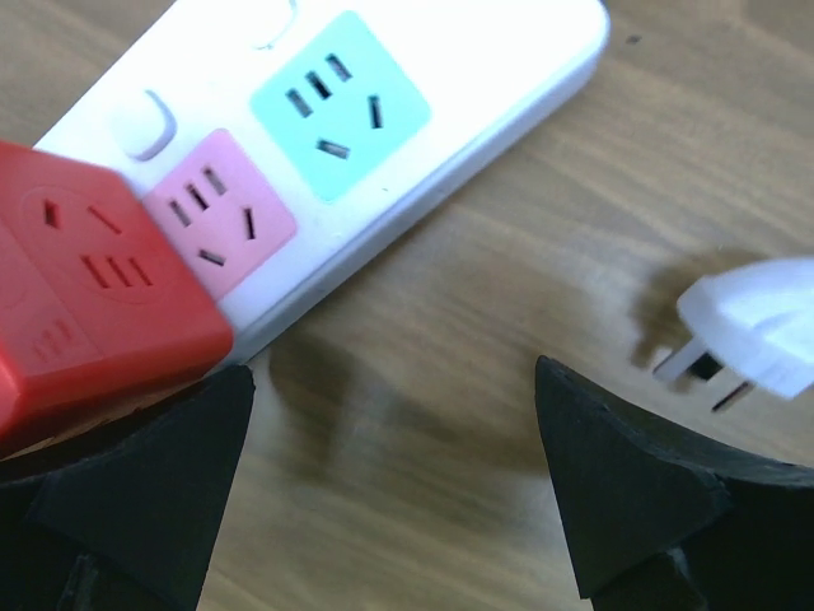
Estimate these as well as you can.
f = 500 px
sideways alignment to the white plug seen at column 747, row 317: Right by 84 millimeters
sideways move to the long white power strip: Left by 24 millimeters
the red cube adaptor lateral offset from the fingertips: Left by 49 millimeters
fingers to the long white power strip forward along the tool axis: 25 millimeters
